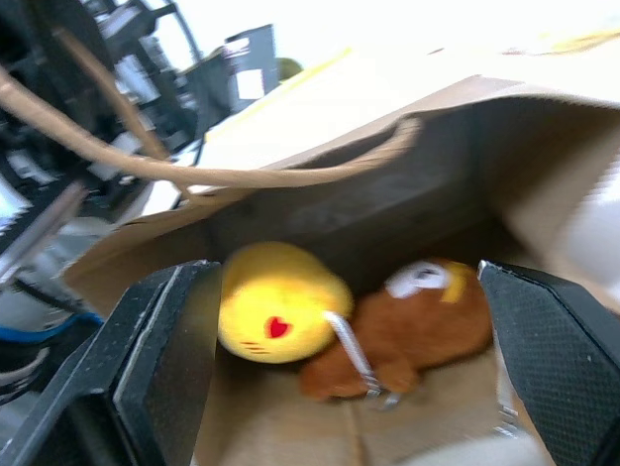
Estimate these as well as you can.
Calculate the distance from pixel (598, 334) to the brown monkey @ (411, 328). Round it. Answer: About 13cm
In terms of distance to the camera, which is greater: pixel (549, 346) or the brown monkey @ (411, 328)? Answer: The brown monkey @ (411, 328)
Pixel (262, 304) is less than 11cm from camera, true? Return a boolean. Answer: False
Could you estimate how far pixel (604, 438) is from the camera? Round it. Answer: About 6cm
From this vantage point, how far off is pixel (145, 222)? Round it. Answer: About 15cm
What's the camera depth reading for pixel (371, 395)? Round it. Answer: About 19cm
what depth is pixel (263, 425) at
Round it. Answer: About 20cm
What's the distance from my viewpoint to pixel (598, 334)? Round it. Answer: About 6cm
